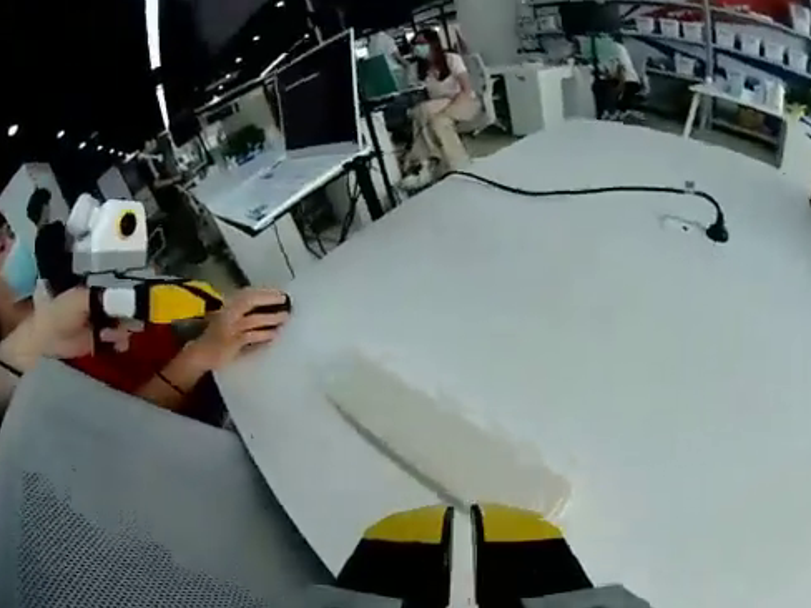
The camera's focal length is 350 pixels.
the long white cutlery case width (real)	7 centimetres
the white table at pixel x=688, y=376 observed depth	27 centimetres
